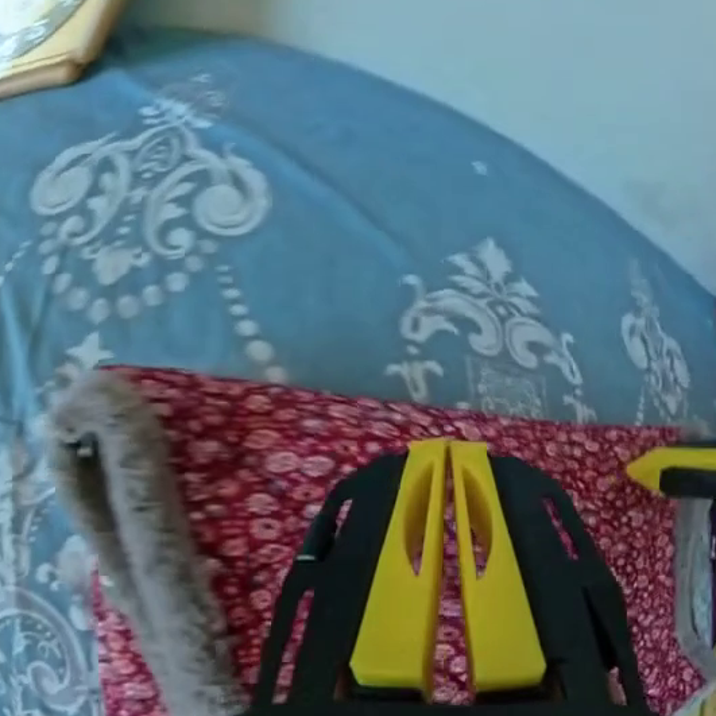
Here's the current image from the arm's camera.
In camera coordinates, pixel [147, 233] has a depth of 263 millimetres.
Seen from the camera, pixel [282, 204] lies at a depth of 305 millimetres.
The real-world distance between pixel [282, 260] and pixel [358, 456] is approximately 161 millimetres.
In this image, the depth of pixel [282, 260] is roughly 283 millimetres.
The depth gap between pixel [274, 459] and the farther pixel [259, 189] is 127 millimetres.
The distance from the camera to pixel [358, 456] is 195 millimetres.
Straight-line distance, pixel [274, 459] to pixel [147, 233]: 203 millimetres.
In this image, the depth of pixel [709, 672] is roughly 162 millimetres.
